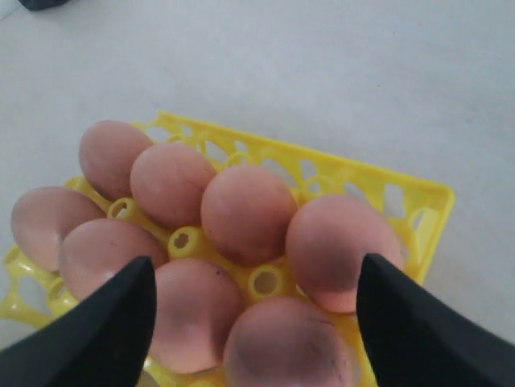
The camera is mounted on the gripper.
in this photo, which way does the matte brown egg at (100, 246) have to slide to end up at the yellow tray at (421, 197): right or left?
Right.
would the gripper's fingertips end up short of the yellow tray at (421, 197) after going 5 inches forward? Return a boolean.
False
